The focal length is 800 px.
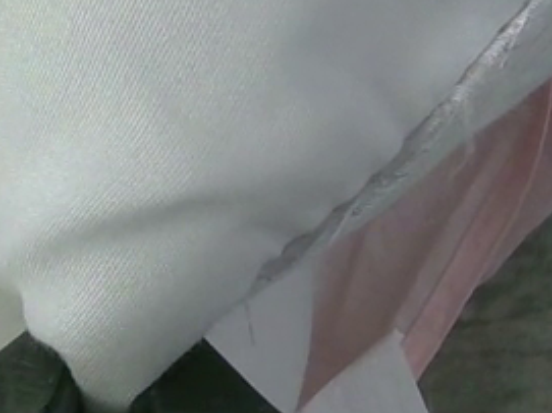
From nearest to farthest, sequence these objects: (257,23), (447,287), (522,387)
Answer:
(257,23)
(447,287)
(522,387)

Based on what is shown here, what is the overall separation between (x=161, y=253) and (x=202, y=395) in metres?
0.016

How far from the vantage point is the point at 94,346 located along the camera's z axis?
0.090 meters

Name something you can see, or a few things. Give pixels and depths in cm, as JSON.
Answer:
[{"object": "white pillow", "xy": [157, 1], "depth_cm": 8.0}]

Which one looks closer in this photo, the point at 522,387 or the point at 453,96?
the point at 453,96

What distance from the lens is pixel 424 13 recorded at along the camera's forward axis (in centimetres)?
8.8

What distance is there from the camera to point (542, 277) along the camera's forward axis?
0.315 metres

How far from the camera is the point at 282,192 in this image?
90mm

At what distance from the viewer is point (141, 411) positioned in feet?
0.268

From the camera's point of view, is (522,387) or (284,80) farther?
(522,387)

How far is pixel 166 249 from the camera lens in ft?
0.288

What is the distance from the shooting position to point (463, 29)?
0.091 m

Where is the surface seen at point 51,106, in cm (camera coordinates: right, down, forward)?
(-2.4, -1.1, 8.5)

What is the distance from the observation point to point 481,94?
0.096m

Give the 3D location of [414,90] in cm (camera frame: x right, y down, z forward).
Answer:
(1.5, -1.3, 9.2)

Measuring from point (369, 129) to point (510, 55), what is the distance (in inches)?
0.72

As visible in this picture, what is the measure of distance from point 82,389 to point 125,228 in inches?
0.75

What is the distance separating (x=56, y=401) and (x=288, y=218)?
0.033m
